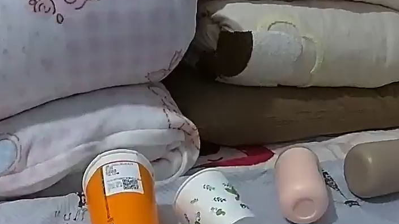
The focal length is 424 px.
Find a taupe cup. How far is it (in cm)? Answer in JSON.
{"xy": [383, 168], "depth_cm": 51.8}
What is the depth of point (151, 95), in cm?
58.7
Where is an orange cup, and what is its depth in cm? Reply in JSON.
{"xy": [124, 214], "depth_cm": 39.4}
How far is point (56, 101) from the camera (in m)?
0.534
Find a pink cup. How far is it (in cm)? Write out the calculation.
Location: (298, 185)
Endpoints: (276, 190), (324, 181)
Span in the image = sqrt((324 - 276)^2 + (190 - 181)^2) = 49 px
Physical span: about 5.9 cm
Distance from the camera = focal length * physical span / span in the image = 424 * 5.9 / 49 = 51.1 cm
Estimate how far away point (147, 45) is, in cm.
51.9
